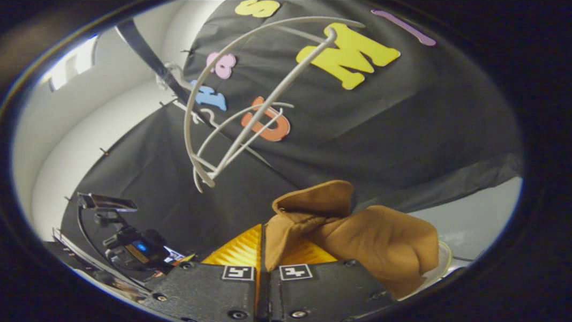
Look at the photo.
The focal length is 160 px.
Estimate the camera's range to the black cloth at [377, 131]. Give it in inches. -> Around 24.6in
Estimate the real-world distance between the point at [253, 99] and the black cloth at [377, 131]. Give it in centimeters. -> Around 62.8cm
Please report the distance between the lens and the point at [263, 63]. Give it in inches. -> Around 22.5in
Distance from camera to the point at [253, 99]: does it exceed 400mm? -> Yes
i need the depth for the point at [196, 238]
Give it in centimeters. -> Around 109.3cm
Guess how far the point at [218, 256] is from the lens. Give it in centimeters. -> Around 7.9cm
